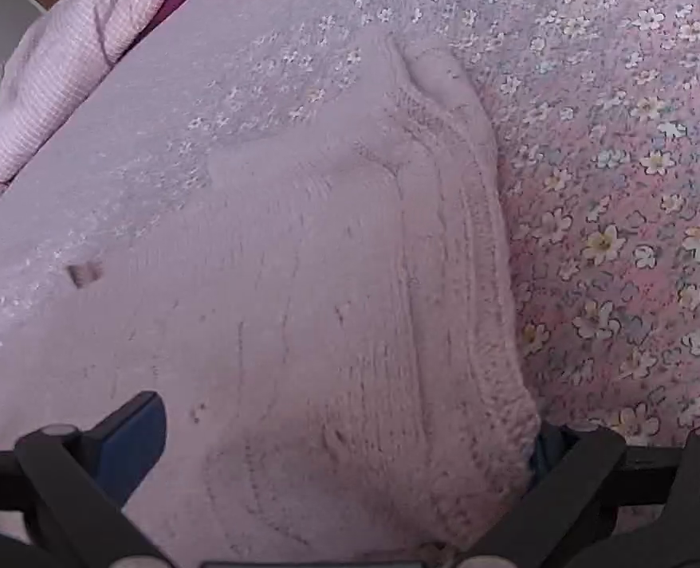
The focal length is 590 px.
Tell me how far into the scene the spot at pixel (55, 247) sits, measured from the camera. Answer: 49.5 cm
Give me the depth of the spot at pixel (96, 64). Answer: 96.5 cm
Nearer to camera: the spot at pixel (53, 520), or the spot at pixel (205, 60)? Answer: The spot at pixel (53, 520)
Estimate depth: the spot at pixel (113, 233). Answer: 40.7 cm
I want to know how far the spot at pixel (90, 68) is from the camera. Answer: 96.4 cm
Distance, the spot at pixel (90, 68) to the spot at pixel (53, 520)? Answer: 108.7 cm
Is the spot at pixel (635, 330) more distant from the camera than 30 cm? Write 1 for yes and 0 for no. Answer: 0
